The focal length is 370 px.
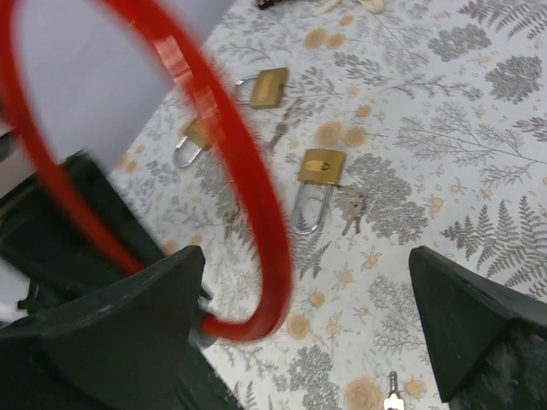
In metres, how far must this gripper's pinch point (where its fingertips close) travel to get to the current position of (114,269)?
0.150

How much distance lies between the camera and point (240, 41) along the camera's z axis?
67.6 centimetres

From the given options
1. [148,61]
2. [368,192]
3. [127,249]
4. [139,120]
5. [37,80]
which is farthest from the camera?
[139,120]

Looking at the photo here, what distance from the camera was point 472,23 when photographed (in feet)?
1.457

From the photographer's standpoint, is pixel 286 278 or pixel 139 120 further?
pixel 139 120

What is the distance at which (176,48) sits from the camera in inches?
3.64

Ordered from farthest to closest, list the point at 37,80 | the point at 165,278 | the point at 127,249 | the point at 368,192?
1. the point at 37,80
2. the point at 368,192
3. the point at 127,249
4. the point at 165,278

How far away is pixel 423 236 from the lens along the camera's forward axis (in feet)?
1.280

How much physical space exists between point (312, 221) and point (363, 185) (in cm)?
7.9

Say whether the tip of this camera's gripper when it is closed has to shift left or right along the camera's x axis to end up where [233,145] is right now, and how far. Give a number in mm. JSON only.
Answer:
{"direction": "left", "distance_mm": 23}

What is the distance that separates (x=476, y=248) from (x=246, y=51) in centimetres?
50.3

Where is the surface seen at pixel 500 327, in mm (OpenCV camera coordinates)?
(49, 27, 75)

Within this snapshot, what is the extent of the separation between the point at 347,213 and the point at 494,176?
6.61 inches

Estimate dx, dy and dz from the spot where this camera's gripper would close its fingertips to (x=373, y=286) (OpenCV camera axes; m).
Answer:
(0.098, 0.071, 0.253)

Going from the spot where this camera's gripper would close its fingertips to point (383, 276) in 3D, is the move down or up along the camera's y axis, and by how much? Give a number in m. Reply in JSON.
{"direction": "down", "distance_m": 0.059}

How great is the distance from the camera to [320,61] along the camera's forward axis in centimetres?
55.7

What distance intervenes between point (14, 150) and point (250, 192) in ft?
0.576

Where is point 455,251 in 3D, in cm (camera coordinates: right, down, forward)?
(18.9, 4.9, 36.7)

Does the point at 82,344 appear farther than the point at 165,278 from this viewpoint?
No

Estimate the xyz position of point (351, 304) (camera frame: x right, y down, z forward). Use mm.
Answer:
(88, 112, 408)

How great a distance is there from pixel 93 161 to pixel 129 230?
0.048 metres

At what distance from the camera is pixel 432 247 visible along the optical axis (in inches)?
15.03

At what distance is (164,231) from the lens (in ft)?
2.001

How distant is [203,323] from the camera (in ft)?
0.724

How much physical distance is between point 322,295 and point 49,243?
0.290 meters

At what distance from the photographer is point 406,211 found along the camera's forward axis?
0.410 m

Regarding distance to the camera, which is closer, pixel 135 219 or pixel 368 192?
pixel 135 219
